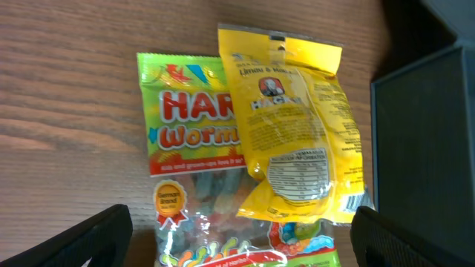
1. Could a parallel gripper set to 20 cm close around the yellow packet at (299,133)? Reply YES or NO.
YES
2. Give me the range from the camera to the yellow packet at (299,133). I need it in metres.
0.150 m from the camera.
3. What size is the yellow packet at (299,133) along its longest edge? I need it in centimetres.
Estimated 14.9 cm.
